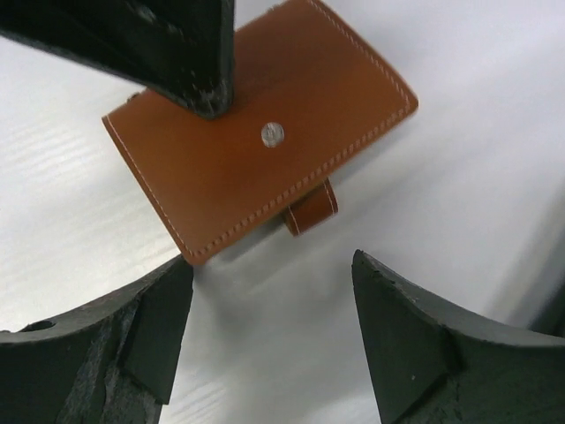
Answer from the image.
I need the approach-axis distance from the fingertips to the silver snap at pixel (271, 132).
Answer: 1.1 inches
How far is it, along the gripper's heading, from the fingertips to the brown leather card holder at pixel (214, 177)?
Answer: 0.5 inches
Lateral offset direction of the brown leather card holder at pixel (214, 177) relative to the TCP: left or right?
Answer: Left
